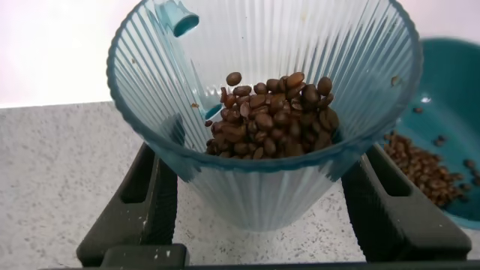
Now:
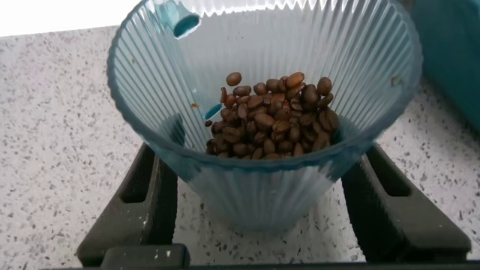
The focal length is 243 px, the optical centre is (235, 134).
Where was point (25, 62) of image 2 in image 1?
[85, 124]
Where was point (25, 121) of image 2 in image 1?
[92, 168]
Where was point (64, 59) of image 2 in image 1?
[113, 123]
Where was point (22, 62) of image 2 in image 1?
[84, 124]
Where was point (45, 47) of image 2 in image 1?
[98, 113]
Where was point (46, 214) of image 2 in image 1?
hidden
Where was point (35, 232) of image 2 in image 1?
hidden
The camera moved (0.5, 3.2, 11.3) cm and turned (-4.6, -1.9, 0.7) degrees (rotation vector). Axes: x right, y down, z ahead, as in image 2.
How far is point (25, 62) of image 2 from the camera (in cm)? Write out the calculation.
Same point in image 1: (85, 124)
Lens distortion: small
With the camera's turn undone = (85, 124) rotated by (4.6, 1.9, -0.7) degrees = (95, 107)
Disparity in x = 95 - 25 = 70 px
Pixels from centre = 95 - 235 = -140 px
Depth = (focal length × move right - pixels from centre × move ahead) / disparity = (243 × 0.5 - (-140) × 11.3) / 70 = (121.5 - (-1582)) / 70 = 1703.5 / 70 = 24.3 cm
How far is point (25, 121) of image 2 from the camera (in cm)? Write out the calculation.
Same point in image 1: (92, 168)
Lens distortion: small
With the camera's turn undone = (92, 168) rotated by (4.6, 1.9, -0.7) degrees = (104, 149)
Disparity in x = 104 - 25 = 79 px
Pixels from centre = 104 - 235 = -131 px
Depth = (focal length × move right - pixels from centre × move ahead) / disparity = (243 × 0.5 - (-131) × 11.3) / 79 = (121.5 - (-1480.3)) / 79 = 1601.8 / 79 = 20.3 cm
